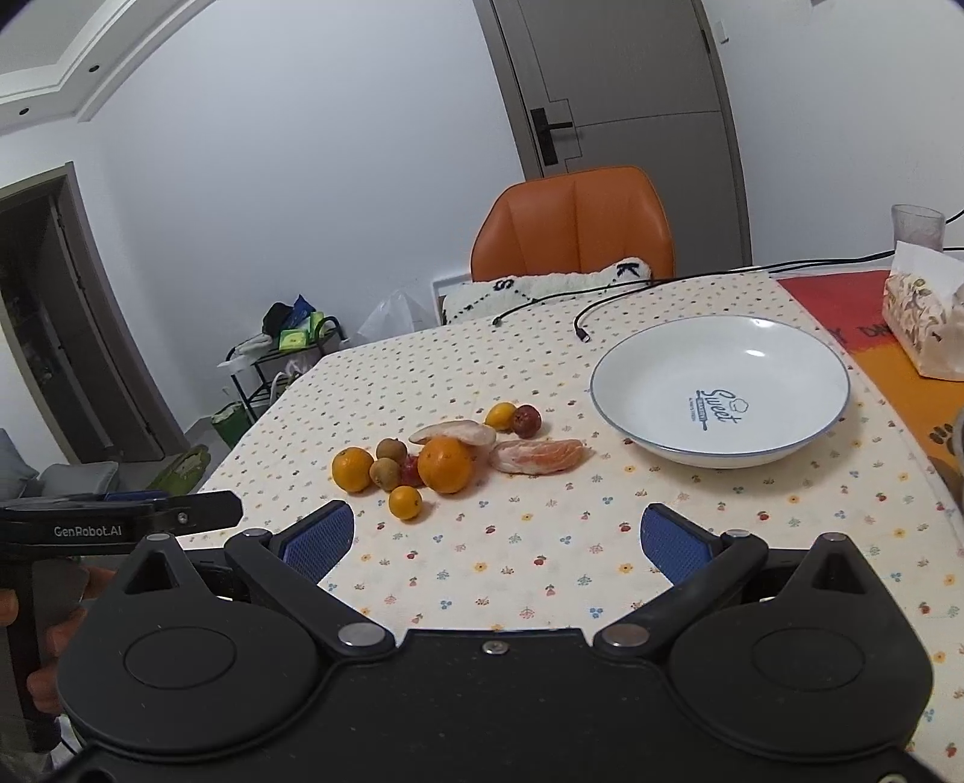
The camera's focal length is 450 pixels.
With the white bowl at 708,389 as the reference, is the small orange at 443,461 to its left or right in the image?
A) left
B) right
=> A
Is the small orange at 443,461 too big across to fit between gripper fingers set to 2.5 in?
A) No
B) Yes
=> A
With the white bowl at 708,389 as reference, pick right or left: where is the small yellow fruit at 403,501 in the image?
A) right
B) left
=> B
